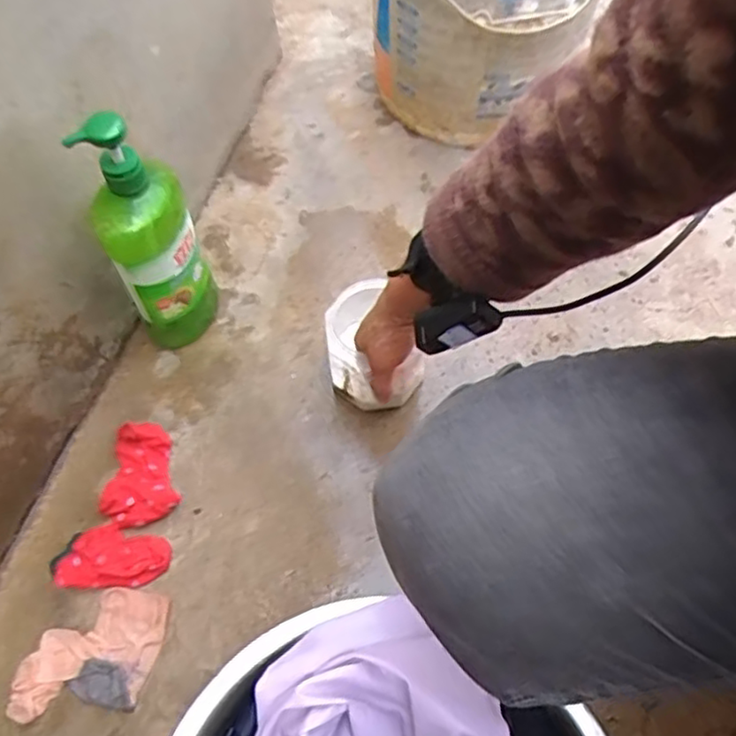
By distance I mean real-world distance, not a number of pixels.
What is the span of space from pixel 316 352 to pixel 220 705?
14.68 inches

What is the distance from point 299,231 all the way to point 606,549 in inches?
24.81

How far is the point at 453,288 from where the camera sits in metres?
0.51

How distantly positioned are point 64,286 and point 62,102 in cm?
16.3

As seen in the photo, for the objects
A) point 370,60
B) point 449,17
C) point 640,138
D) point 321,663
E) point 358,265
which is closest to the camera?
point 640,138

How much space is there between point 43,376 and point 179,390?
0.14 metres

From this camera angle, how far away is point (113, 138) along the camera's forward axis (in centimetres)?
54.9

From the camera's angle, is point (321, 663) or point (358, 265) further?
point (358, 265)

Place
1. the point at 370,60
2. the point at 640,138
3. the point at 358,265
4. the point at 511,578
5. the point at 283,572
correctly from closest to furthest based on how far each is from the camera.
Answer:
the point at 511,578
the point at 640,138
the point at 283,572
the point at 358,265
the point at 370,60

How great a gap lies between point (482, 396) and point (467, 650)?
0.12 meters

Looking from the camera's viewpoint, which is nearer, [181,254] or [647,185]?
[647,185]

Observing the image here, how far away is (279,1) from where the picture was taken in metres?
1.02

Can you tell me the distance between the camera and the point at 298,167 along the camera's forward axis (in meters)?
0.87

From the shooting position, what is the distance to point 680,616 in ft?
0.93

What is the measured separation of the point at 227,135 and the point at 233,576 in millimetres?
556

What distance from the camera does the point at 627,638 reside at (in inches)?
11.20

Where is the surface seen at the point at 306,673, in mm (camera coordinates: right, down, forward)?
(-42, 209, 458)

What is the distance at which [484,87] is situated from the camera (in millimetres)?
792

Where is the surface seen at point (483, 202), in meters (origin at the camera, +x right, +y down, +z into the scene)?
(0.074, -0.106, 0.434)

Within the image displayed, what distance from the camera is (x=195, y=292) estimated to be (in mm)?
710

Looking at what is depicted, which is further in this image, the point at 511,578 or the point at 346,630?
the point at 346,630

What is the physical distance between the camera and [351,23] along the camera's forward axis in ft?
3.33

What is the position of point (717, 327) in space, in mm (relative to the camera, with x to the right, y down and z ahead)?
(389, -45, 748)
